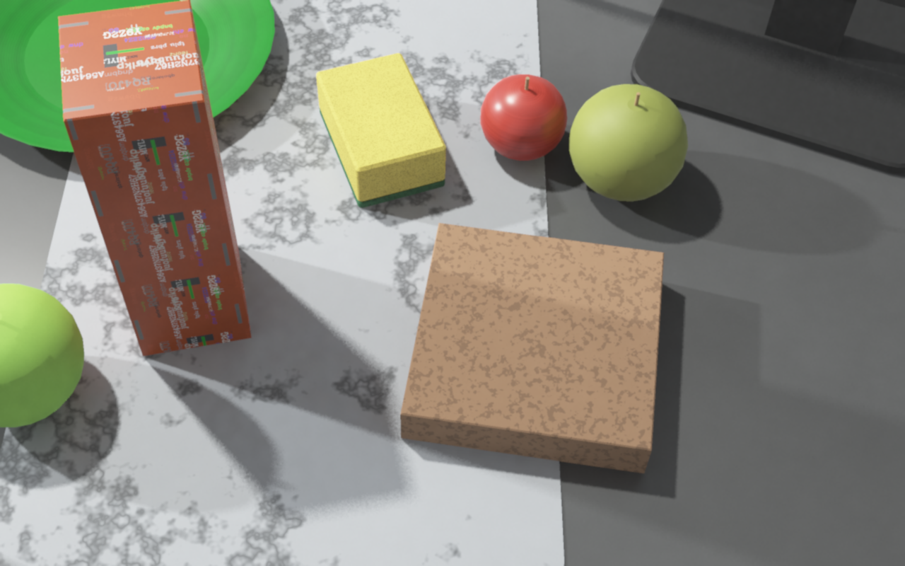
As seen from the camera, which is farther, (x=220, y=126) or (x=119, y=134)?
(x=220, y=126)

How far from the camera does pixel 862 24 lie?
944 mm

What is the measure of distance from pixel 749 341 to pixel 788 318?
0.034 meters

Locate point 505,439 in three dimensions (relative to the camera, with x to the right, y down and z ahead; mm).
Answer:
(31, 91, 719)

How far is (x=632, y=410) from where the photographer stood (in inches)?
28.25

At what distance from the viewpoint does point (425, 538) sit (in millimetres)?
700

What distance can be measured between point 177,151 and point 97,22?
0.259ft

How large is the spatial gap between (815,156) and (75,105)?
521 millimetres

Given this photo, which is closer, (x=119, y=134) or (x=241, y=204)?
(x=119, y=134)

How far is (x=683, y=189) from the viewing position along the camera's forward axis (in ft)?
2.811

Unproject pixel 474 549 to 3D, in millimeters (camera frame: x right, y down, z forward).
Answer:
(13, 150, 697)

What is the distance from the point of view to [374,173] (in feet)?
2.670

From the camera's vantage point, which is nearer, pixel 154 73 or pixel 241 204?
pixel 154 73

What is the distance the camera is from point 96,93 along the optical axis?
1.984 feet

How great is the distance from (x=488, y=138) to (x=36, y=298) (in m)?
0.316

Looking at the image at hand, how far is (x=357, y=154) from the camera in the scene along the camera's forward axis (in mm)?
813

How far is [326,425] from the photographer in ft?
2.431

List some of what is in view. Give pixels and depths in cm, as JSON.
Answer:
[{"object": "sponge", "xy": [381, 129], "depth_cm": 82.7}]
